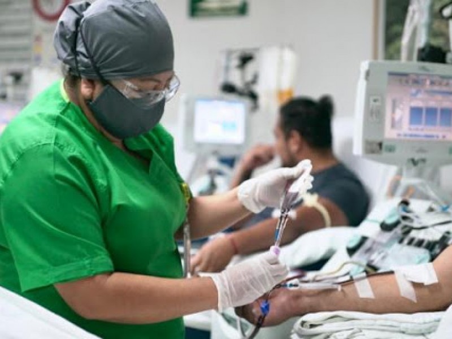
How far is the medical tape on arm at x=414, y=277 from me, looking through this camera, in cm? 186.5cm.
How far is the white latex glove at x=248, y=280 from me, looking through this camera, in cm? 173.5cm.
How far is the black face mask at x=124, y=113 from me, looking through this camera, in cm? 175.9cm.
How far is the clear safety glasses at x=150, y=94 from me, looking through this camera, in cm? 177.5cm.
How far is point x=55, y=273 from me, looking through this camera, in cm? 158.5cm.
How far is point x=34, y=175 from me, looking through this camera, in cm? 159.7cm.
